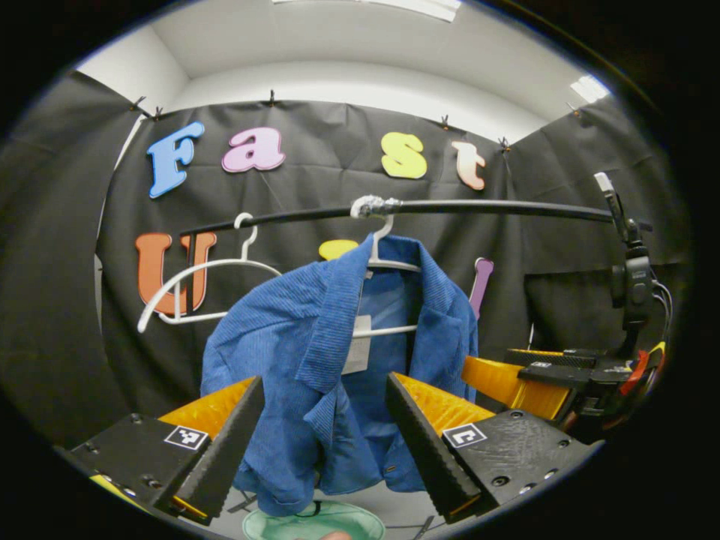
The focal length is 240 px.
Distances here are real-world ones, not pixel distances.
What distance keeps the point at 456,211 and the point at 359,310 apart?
16.8 centimetres

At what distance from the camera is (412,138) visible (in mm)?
764

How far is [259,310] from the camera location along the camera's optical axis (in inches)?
8.57

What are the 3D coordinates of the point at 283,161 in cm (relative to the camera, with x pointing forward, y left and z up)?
(65.6, 23.0, 39.2)

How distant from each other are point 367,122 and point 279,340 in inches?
34.63

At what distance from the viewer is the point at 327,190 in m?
0.69

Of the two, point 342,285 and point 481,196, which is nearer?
point 342,285

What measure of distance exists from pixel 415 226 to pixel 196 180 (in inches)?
28.98

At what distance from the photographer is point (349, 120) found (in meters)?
0.72

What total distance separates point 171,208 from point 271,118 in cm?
50.1

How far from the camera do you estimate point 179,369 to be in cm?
53.2

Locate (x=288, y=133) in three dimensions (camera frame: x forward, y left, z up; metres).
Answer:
(0.664, 0.224, 0.529)

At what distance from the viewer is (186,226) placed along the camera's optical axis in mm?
563

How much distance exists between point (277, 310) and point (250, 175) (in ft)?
2.00

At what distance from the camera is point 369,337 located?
269 mm

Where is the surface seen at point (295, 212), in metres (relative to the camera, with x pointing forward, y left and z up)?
(0.309, 0.087, 0.090)

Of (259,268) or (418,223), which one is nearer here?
(259,268)

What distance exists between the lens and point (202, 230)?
37.9 cm

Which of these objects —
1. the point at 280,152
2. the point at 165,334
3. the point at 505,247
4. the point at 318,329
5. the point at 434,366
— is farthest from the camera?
the point at 505,247

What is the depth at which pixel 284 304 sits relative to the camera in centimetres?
22.5

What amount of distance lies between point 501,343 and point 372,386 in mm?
709

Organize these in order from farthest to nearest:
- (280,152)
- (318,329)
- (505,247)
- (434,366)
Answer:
(505,247), (280,152), (434,366), (318,329)

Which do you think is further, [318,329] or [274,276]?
[274,276]
